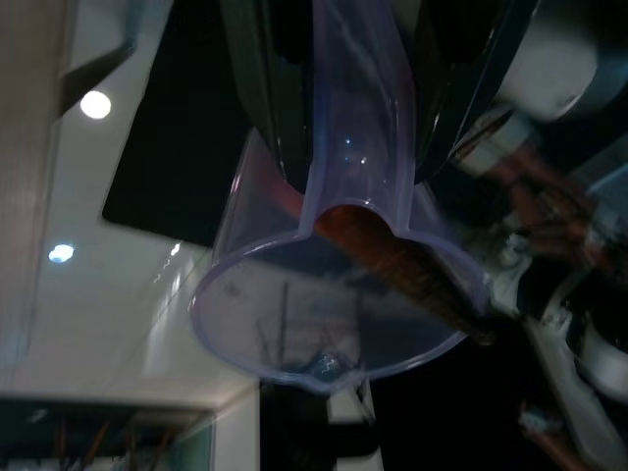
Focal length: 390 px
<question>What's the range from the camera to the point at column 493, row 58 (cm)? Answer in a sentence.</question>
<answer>The camera sees the point at column 493, row 58 at a depth of 6.5 cm.</answer>
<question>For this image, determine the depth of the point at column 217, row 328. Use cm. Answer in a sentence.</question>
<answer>The scene depth at the point at column 217, row 328 is 13.2 cm.</answer>
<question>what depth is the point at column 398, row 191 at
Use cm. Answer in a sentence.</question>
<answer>Seen from the camera, the point at column 398, row 191 lies at a depth of 8.7 cm.</answer>
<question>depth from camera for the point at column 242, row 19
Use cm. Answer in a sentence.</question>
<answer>The scene depth at the point at column 242, row 19 is 6.2 cm.</answer>
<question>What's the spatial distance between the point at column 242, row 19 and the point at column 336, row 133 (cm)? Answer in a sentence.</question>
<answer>Between the point at column 242, row 19 and the point at column 336, row 133, the distance is 3.1 cm.</answer>
